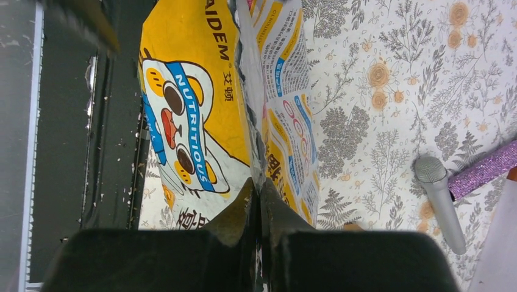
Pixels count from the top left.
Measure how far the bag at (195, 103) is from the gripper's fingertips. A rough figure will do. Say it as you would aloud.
sixty-seven millimetres
